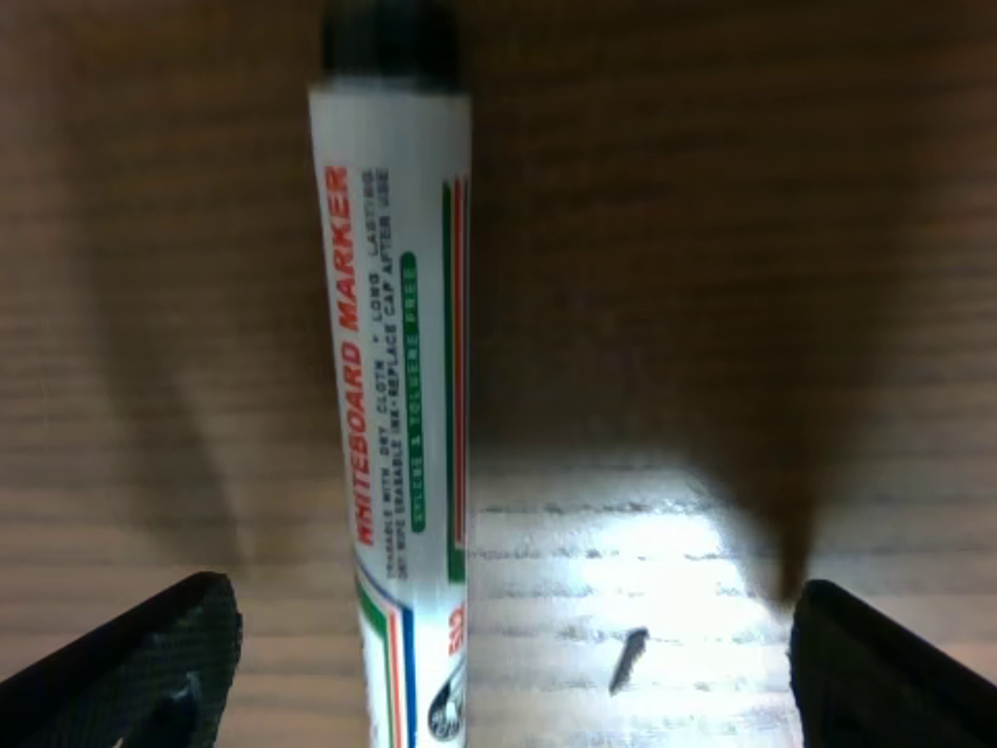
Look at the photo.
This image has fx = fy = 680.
To line up with the white whiteboard marker at x=391, y=375, the gripper must shift left.
To face the white whiteboard marker at x=391, y=375 head-on, the arm should shift in its camera frame up.
